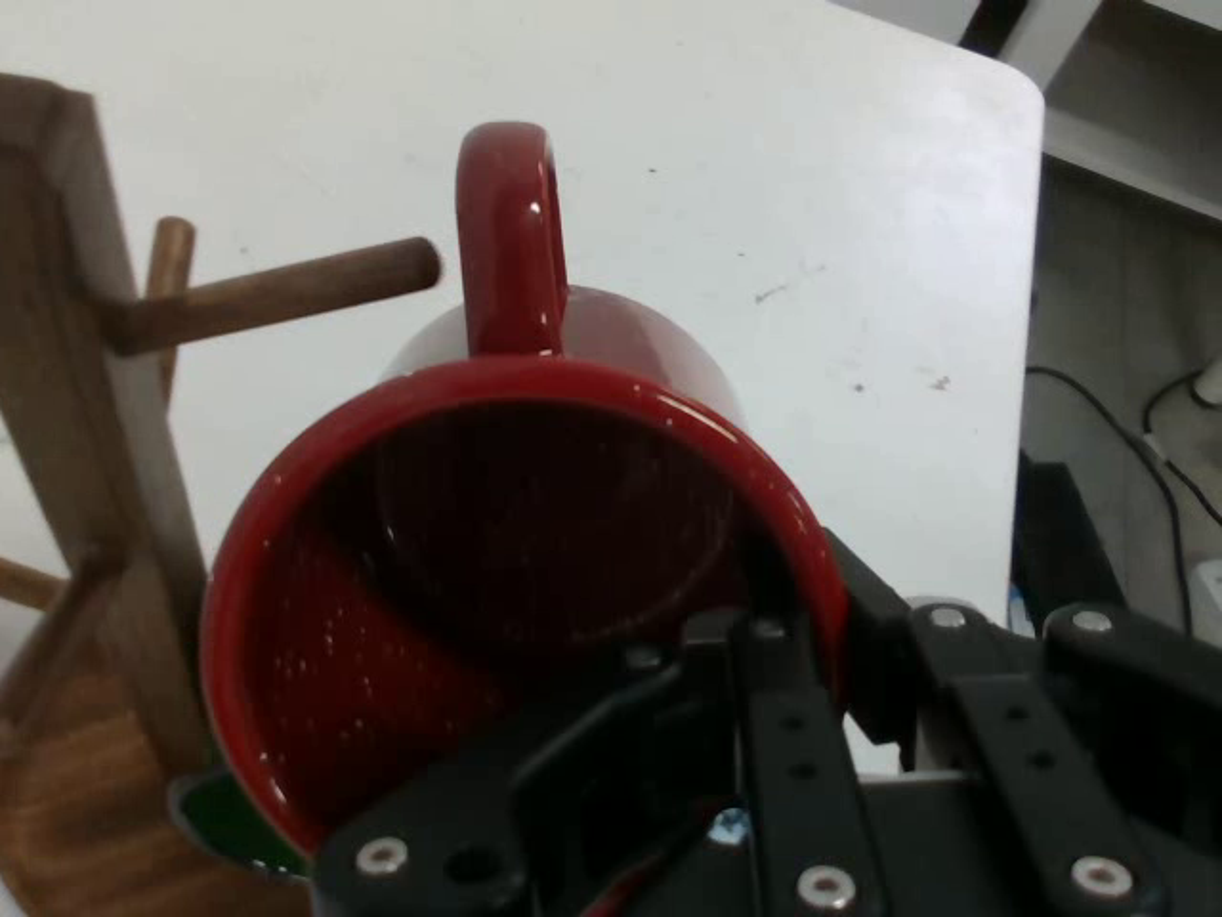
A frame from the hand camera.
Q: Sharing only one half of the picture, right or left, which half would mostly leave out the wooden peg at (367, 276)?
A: Right
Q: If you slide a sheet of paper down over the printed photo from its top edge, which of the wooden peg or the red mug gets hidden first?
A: The wooden peg
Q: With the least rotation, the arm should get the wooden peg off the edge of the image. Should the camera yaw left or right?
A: Right
